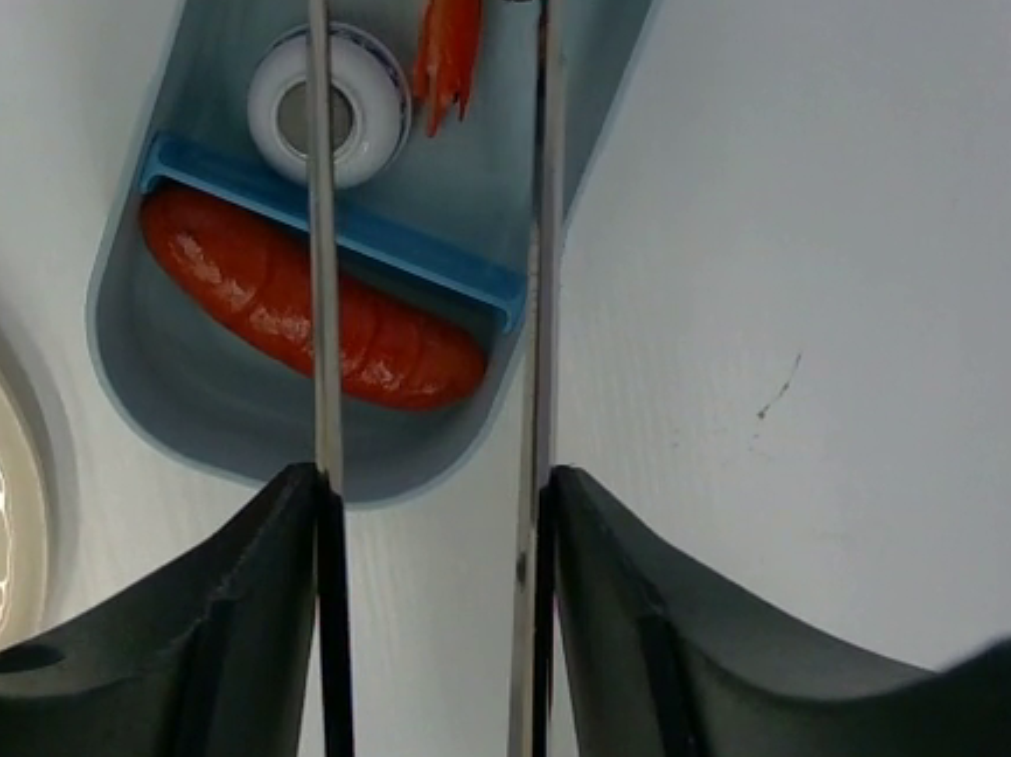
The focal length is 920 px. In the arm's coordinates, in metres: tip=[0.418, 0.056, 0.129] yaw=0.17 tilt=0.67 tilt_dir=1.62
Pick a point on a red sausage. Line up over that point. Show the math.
Red sausage: pixel (407, 360)
Where the gripper would land: (407, 378)
Offset right in the image ≈ 0.000 m
Offset up in the image ≈ 0.005 m
Image right, in the arm's axes = (cos(yaw), sin(yaw)) = (cos(0.17), sin(0.17)) = (0.986, 0.169)
Image up, in the arm's axes = (-sin(yaw), cos(yaw)) = (-0.169, 0.986)
Move = offset right * image right + offset up * image up = 0.000 * (0.986, 0.169) + 0.005 * (-0.169, 0.986) = (-0.001, 0.005) m
Goal = tip + move = (0.418, 0.056) + (-0.001, 0.005) = (0.417, 0.061) m
Distance to move = sqrt((-0.001)^2 + 0.005^2) = 0.005 m
Lined up before moving (within 0.02 m)? 0.005 < 0.02, so yes
